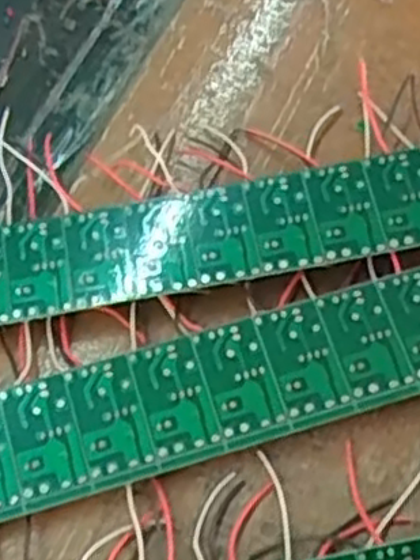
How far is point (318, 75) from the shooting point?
0.336 meters

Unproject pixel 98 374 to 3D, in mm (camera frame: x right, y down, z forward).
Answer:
(-34, 29, 270)

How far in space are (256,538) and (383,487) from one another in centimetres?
4.2

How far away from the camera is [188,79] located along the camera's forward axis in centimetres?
33.6

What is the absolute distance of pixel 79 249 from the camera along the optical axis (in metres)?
0.290

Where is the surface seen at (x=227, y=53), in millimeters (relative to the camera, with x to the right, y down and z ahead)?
(7, -87, 342)

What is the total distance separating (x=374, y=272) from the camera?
11.37 inches

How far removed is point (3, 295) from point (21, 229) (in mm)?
25

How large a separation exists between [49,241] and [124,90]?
0.257 feet

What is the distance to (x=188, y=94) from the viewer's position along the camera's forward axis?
33.4cm

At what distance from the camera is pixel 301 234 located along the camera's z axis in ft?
0.947

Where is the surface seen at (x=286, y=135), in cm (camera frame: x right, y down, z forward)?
(2.8, -5.3, 32.6)

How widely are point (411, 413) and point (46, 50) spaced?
0.652ft

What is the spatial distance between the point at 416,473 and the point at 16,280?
0.457 feet

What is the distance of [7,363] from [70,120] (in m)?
0.102

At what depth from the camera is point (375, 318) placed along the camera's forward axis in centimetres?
27.8

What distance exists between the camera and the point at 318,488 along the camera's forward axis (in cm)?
26.8

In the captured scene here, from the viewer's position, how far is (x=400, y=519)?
0.859ft

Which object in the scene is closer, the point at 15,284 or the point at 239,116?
the point at 15,284
